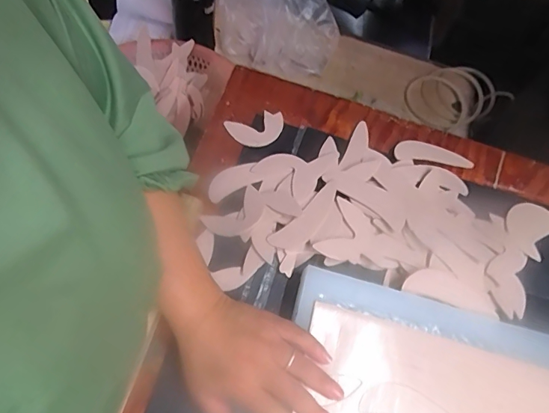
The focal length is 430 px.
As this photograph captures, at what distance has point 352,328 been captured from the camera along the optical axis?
401mm

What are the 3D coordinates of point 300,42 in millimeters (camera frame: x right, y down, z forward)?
(54, -343, 904)

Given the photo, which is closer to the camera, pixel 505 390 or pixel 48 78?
pixel 48 78

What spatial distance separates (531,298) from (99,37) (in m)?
0.506

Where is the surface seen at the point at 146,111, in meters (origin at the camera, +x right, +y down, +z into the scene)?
(-0.114, -0.085, 0.386)

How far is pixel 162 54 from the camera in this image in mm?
736

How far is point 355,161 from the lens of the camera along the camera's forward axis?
50.5cm

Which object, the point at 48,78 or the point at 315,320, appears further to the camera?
the point at 315,320

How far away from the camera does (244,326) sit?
0.379 meters

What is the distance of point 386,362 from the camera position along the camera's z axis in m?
0.395

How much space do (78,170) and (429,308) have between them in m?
0.337

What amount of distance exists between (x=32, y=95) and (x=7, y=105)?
0.020 meters

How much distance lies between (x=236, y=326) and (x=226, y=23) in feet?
2.152

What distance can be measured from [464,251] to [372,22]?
2.938 ft

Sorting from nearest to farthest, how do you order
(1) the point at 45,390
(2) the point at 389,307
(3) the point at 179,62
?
(1) the point at 45,390 < (2) the point at 389,307 < (3) the point at 179,62

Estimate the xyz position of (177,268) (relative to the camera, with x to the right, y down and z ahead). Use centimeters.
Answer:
(-8.7, 5.5, 38.6)

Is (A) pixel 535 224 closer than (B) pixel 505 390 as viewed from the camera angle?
No

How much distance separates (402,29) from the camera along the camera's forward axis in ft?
4.117

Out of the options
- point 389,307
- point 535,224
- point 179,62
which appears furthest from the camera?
point 179,62

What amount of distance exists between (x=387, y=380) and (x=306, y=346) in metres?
0.079

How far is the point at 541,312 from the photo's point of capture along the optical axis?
485 mm

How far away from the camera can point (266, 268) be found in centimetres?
44.9

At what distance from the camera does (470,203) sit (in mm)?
517
